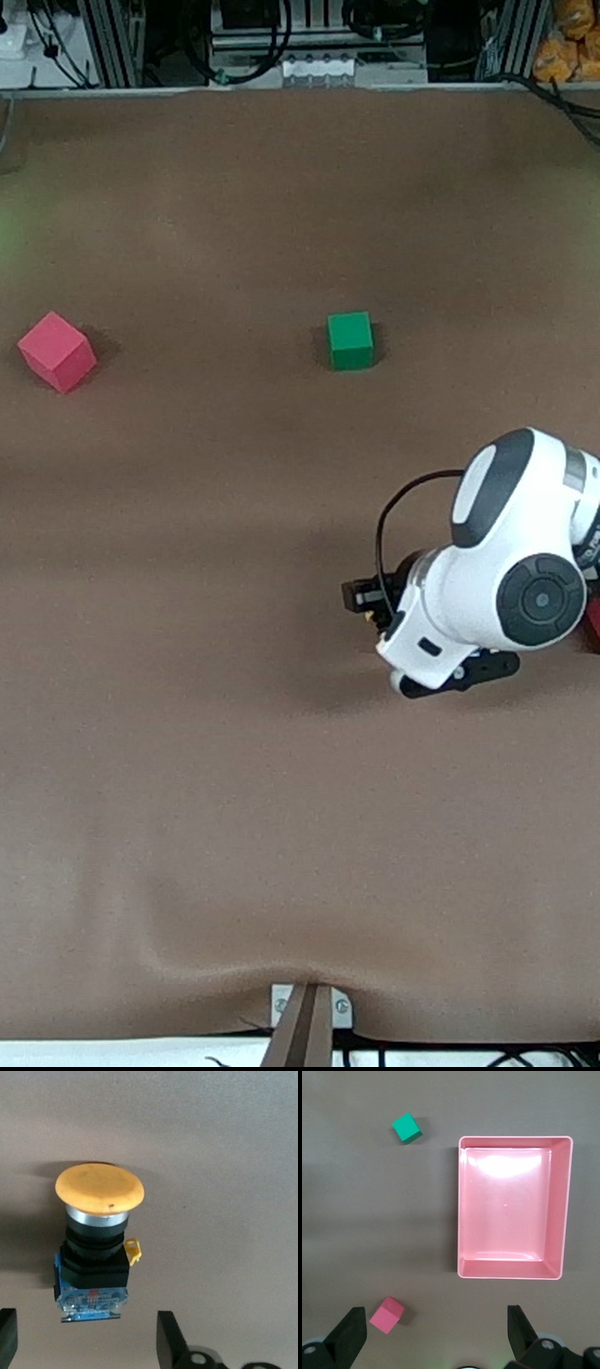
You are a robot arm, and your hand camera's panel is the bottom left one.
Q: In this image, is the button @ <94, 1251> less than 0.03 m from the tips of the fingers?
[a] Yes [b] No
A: [b] No
